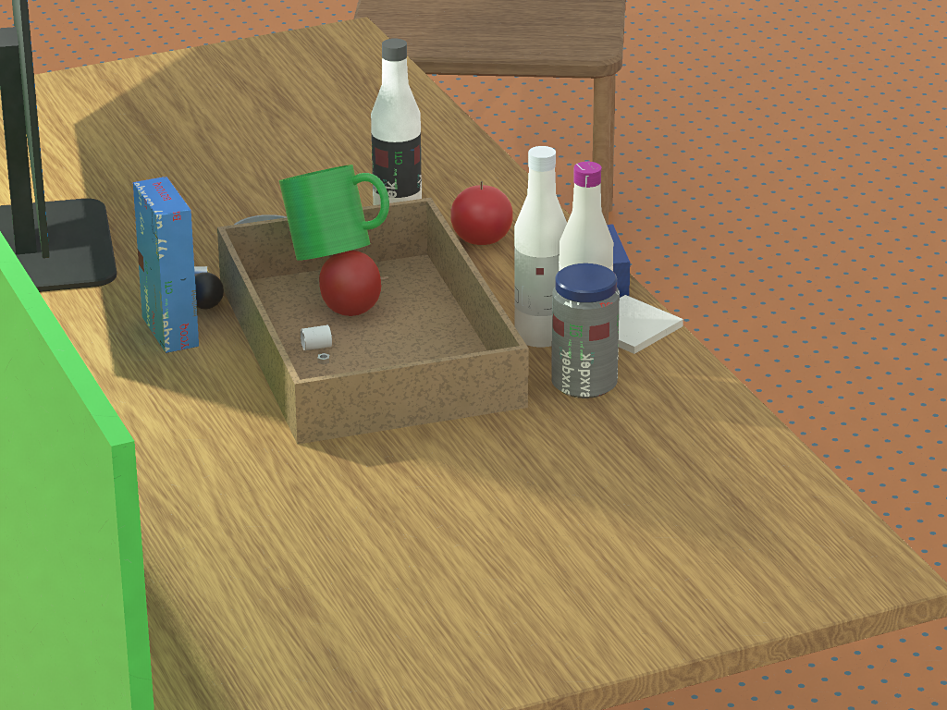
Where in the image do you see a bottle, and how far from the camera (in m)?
[396, 129], 3.489 m

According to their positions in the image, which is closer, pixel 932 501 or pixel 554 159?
pixel 554 159

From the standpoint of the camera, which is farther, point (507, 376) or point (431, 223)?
point (431, 223)

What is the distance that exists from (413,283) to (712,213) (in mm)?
1770

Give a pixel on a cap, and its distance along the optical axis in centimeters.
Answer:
(315, 337), 327.1 centimeters

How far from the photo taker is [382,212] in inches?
130.99

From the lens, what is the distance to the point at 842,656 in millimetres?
3957

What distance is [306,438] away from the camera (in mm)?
3114

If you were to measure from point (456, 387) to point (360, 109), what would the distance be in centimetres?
80.9

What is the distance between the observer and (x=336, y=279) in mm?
3309

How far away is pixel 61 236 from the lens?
138.39 inches

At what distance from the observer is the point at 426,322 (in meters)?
3.34

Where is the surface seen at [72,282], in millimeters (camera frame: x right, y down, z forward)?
(-472, -85, 3414)

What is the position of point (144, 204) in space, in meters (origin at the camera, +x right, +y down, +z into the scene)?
(-0.367, -0.168, 3.239)

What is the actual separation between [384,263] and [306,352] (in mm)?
230

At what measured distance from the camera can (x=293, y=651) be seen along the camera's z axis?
2.78 metres

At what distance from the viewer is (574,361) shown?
316.7 centimetres

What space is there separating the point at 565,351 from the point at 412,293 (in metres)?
0.30

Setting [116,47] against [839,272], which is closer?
[839,272]
